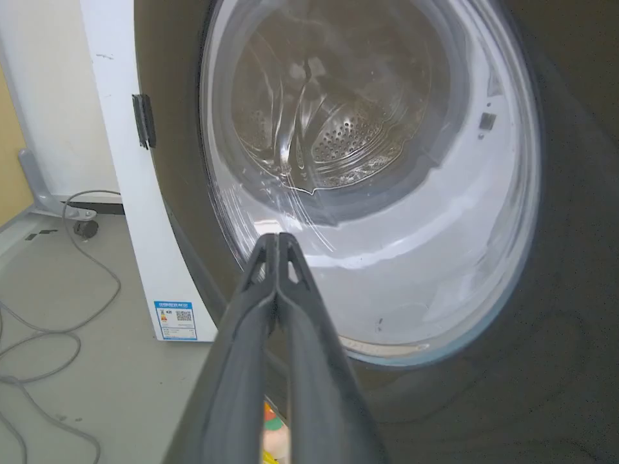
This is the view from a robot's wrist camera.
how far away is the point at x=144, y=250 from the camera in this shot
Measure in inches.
Approximately 19.6 inches.
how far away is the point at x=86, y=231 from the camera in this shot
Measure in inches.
Approximately 36.4 inches.
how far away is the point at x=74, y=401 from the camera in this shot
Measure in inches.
Approximately 21.2 inches.
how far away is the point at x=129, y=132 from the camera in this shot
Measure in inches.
Approximately 15.2 inches.
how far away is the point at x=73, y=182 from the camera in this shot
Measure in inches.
Approximately 37.9 inches.
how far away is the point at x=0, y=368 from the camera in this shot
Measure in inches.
Approximately 22.4 inches.
